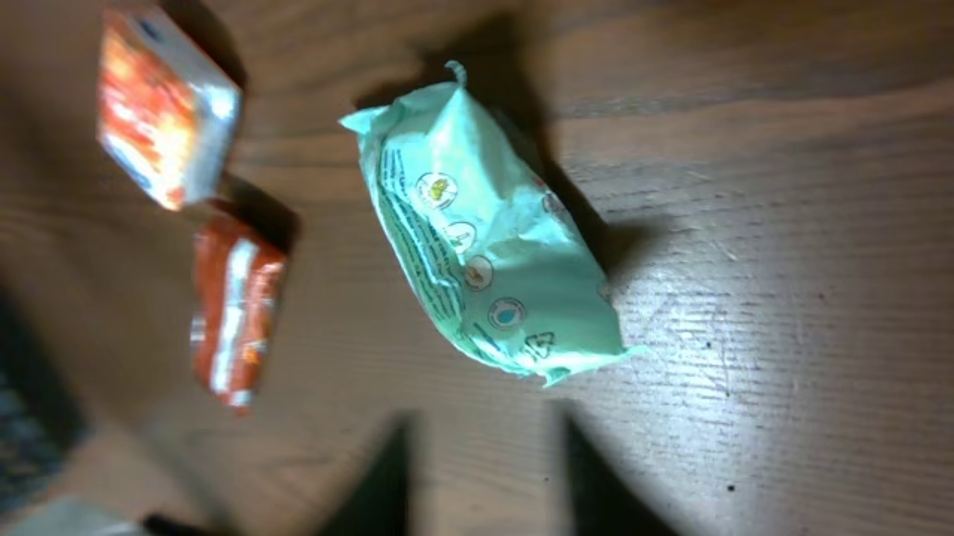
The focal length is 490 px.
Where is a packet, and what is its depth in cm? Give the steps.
Pixel: (498, 262)
Endpoints: (410, 93), (558, 379)
Size in the image = √((558 − 410)² + (379 − 93)²) = 322 px
True size ≈ 9.8 cm
Distance = focal length × true size ÷ size in the image = 490 × 9.8 ÷ 322 = 14.9 cm
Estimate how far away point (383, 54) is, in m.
0.174
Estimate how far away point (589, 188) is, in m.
0.163
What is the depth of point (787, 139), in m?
0.132
